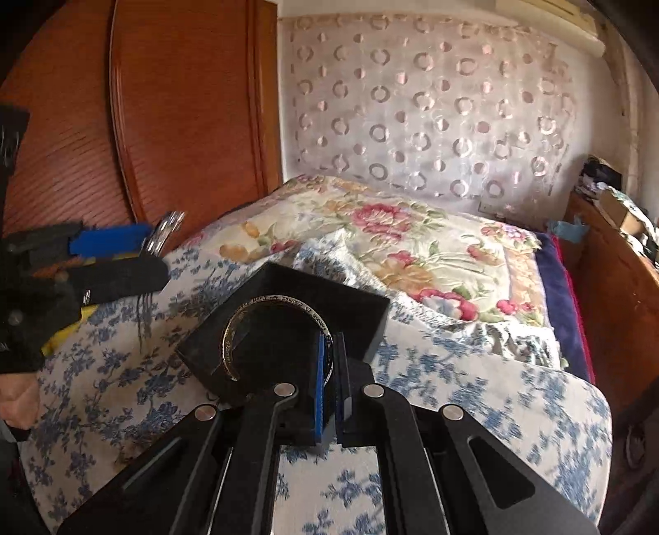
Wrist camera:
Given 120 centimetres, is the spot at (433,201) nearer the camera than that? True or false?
False.

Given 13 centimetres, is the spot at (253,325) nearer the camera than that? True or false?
False.

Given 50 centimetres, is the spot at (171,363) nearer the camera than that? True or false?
True.

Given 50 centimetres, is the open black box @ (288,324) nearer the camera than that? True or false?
True.

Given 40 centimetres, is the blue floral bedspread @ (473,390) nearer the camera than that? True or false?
True.

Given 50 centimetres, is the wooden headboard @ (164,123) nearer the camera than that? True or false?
False.

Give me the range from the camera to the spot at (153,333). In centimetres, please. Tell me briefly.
Roughly 24.3 centimetres from the viewpoint.

